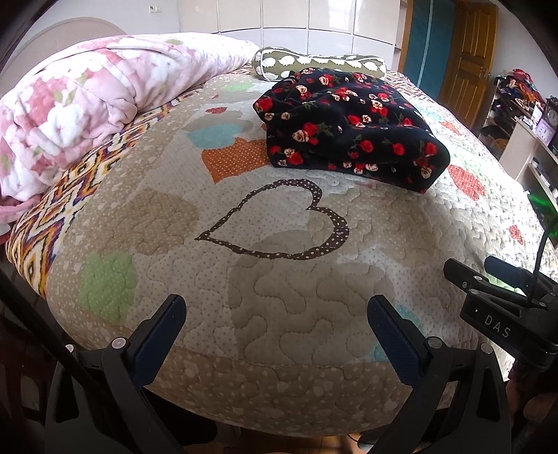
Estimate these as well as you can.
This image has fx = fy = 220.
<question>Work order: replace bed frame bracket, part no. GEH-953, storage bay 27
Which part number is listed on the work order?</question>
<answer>GEH-953</answer>
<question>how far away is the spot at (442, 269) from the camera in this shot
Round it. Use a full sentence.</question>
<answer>In camera coordinates, the spot at (442, 269) has a depth of 15 cm.</answer>
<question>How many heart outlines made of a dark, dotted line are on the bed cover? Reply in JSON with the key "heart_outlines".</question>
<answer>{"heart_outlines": 1}</answer>
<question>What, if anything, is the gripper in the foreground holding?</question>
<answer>The gripper does not appear to be holding anything.</answer>
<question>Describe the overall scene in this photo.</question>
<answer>The photo shows a bedroom with a large bed covered by a pale patterned quilt. Some bedding and fabric lie on top of it, and there are cabinets and a wooden door in the background. Black gripper parts are visible along the lower edge and right side.</answer>
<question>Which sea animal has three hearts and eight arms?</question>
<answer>The octopus has three hearts and eight arms.</answer>
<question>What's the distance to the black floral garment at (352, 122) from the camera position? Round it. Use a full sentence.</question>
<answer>The black floral garment at (352, 122) is at a depth of 21 cm.</answer>
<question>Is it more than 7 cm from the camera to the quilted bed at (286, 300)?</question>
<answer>yes</answer>
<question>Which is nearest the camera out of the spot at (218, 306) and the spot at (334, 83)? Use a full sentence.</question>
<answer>For the spot at (218, 306) versus the spot at (334, 83), closer to the camera is the spot at (218, 306).</answer>
